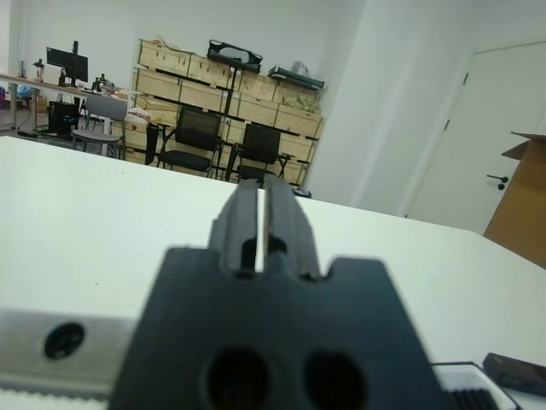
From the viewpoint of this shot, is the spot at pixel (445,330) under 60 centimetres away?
Yep.
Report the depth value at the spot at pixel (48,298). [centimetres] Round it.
20 centimetres.
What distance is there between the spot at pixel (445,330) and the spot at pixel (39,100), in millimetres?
4343 millimetres.
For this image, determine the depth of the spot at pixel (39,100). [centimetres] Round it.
311 centimetres.
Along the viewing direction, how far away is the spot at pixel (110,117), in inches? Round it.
87 inches.
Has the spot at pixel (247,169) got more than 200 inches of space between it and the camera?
Nope.
